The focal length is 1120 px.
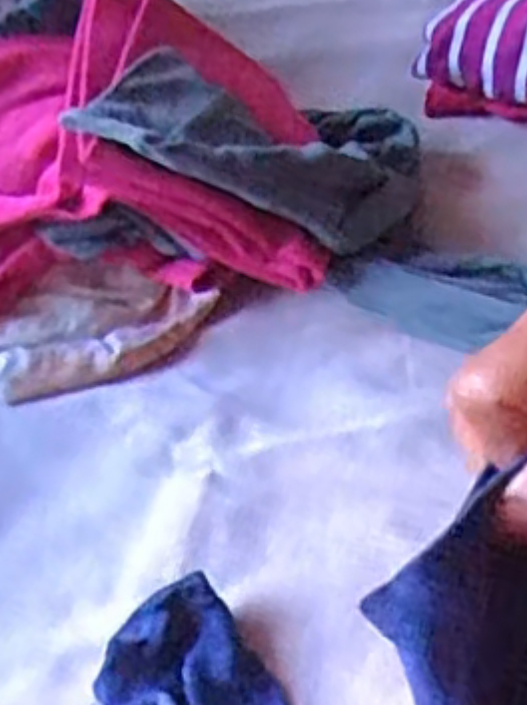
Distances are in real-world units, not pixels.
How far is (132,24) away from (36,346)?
0.208 metres

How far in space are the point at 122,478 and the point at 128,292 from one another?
0.134 metres

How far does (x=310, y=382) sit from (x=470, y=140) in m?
0.244

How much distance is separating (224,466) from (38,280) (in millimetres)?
176

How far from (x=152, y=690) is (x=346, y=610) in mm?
98

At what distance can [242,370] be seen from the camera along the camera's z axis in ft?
2.136

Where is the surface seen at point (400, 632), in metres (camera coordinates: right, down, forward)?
(0.031, 0.064, 0.254)

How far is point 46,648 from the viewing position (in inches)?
21.11

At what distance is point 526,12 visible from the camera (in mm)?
766

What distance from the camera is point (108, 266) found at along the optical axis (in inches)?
27.06

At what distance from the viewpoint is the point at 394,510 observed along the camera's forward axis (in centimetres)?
56.9

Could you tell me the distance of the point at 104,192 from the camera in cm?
61.4

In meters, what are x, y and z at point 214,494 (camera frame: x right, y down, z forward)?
(-0.025, 0.074, 0.586)

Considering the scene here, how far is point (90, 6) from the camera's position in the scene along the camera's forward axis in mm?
654

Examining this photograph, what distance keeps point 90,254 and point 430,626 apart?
1.507ft

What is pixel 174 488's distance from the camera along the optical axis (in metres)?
0.592

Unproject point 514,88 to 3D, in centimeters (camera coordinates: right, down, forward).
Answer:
(17.4, -18.4, 76.6)

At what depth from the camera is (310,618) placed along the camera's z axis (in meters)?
0.536
